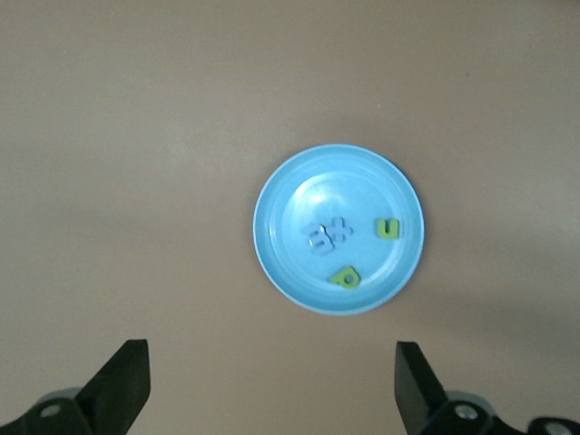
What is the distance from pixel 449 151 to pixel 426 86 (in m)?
0.081

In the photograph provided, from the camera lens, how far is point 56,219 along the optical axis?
0.577 metres

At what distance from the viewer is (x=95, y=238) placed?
0.569 metres

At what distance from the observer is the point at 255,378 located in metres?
0.543

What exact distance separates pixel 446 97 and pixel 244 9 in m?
0.271

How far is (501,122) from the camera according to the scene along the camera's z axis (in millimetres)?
472

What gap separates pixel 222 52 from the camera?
0.523m

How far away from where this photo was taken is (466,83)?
0.476 metres

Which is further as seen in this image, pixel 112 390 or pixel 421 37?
pixel 421 37

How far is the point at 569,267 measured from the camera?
470mm

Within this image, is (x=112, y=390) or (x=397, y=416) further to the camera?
(x=397, y=416)

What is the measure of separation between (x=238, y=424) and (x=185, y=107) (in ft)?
1.373

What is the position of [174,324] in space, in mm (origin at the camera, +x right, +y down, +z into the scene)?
(-152, 141, 557)

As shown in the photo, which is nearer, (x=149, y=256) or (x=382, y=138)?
(x=382, y=138)

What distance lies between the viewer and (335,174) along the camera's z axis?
1.652 feet

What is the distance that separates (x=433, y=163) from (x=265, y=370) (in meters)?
0.333

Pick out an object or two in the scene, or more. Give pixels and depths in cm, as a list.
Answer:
- blue plate [295, 202]: 51.3 cm

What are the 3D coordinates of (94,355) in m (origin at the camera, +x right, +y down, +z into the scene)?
(-0.269, 0.190, 0.580)
